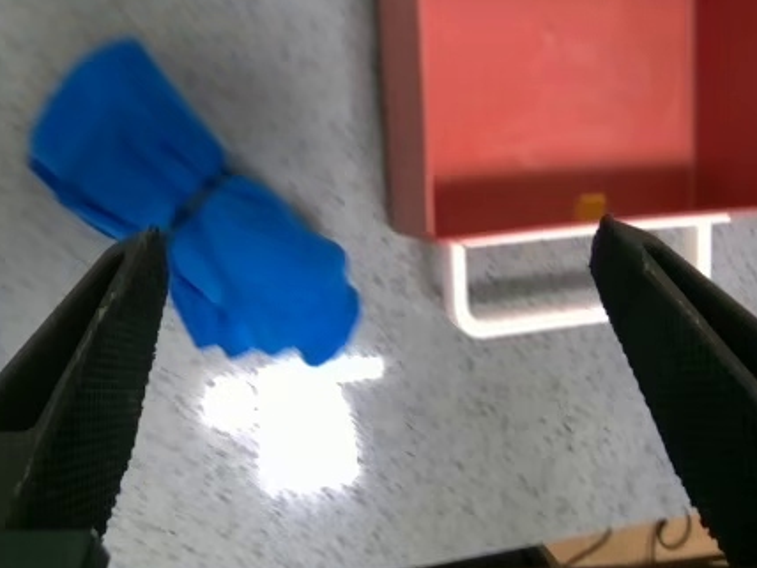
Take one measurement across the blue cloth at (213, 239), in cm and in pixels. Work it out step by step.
Real span ~ 16.5 cm
Edges: (62, 85), (329, 358)
Span in pixels = sqrt((329 - 62)**2 + (358 - 85)**2) = 382 px
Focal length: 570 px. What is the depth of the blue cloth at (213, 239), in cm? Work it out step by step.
Distance from the camera = focal length * real span / span in pixels = 570 * 16.5 / 382 = 24.6 cm
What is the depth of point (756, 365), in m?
0.082
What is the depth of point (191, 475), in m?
0.300
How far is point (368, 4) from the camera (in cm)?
29.9
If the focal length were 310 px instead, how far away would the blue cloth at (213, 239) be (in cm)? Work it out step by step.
Distance from the camera = focal length * real span / span in pixels = 310 * 16.5 / 382 = 13.4 cm
